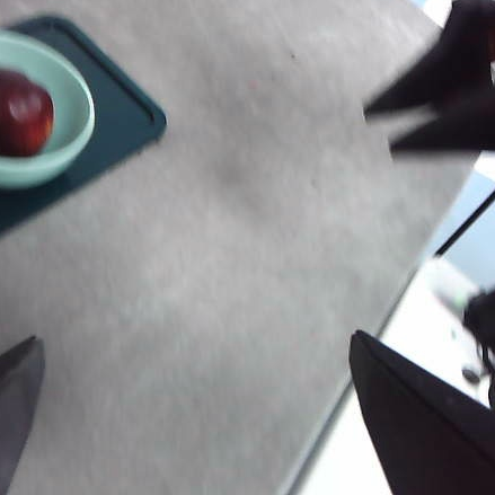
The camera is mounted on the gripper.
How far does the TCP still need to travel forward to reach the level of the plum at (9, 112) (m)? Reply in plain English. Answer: To be level with the plum at (9, 112), the gripper must still advance 0.251 m.
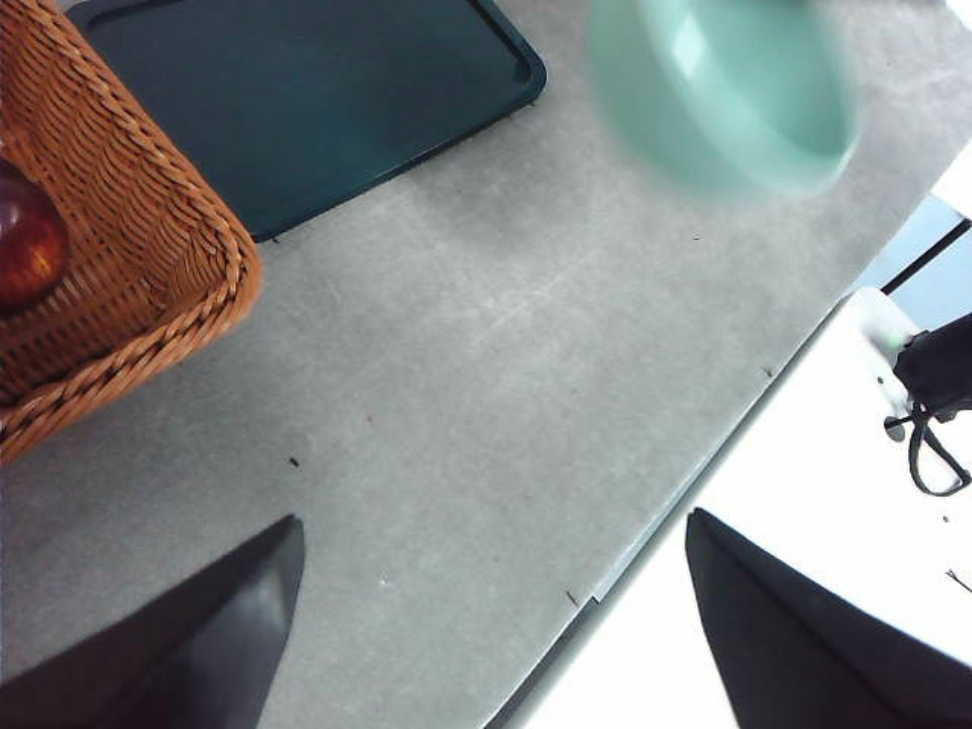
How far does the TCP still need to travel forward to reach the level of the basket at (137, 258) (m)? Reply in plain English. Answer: To be level with the basket at (137, 258), the gripper must still advance 0.219 m.
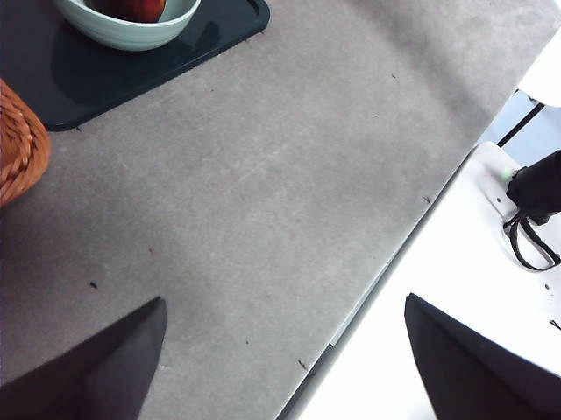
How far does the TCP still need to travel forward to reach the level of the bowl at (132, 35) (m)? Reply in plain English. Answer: To be level with the bowl at (132, 35), the gripper must still advance 0.211 m.
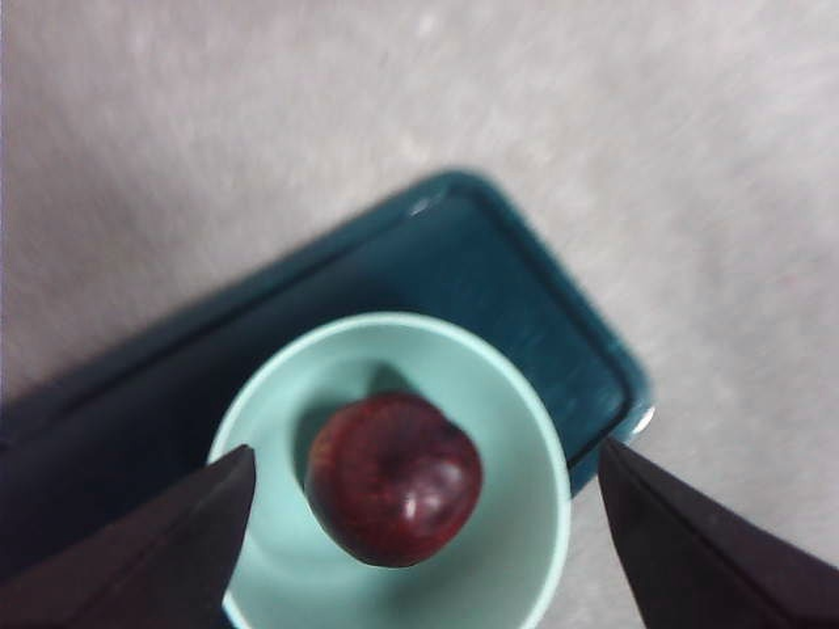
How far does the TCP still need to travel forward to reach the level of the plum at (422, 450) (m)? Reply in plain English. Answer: To be level with the plum at (422, 450), the gripper must still advance 0.066 m.
